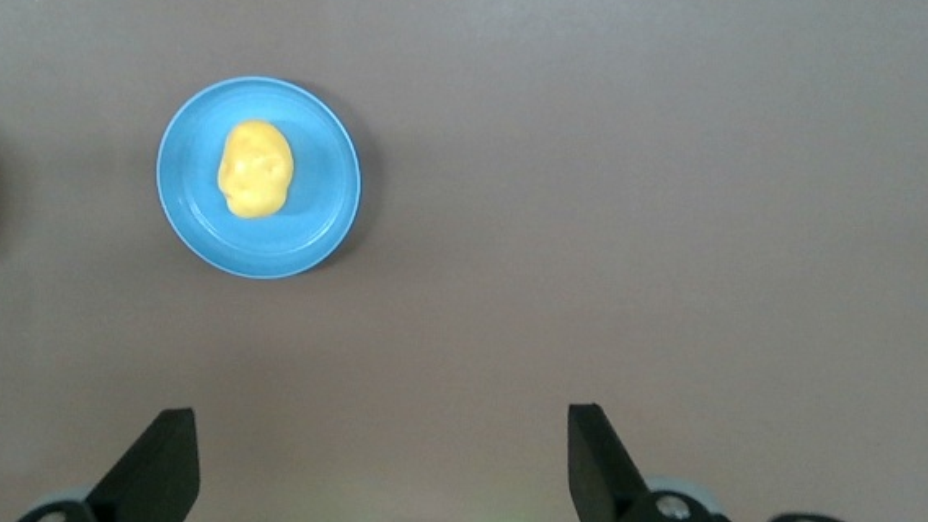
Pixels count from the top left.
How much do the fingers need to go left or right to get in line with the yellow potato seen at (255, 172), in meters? 0.138 left
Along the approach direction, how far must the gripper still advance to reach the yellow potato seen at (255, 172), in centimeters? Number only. 41.3
